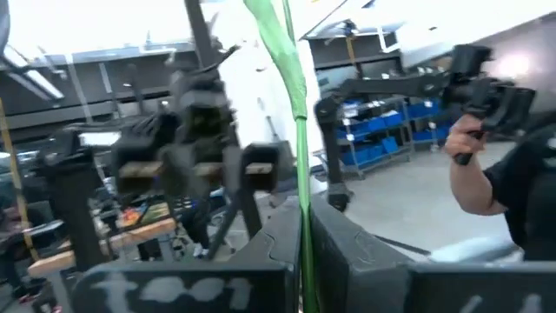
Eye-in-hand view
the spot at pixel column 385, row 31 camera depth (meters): 5.35
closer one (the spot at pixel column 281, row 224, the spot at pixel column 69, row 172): spot at pixel column 281, row 224
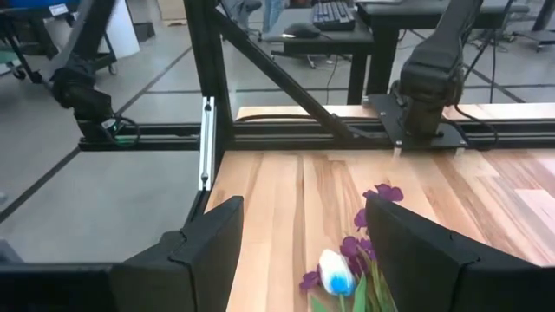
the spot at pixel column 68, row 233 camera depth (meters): 1.45
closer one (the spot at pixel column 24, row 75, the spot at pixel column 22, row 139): spot at pixel column 22, row 139
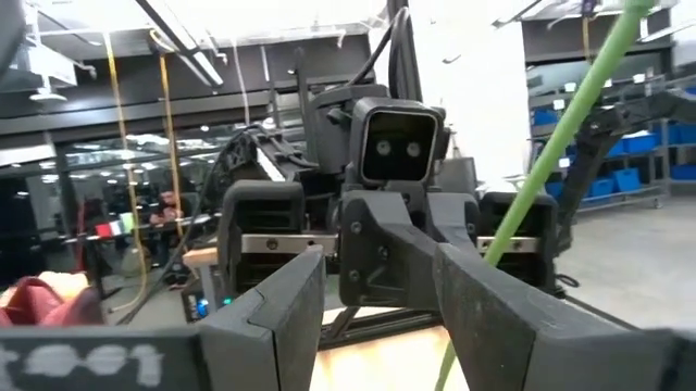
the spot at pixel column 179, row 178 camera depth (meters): 4.21
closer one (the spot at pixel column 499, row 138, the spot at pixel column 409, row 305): spot at pixel column 409, row 305
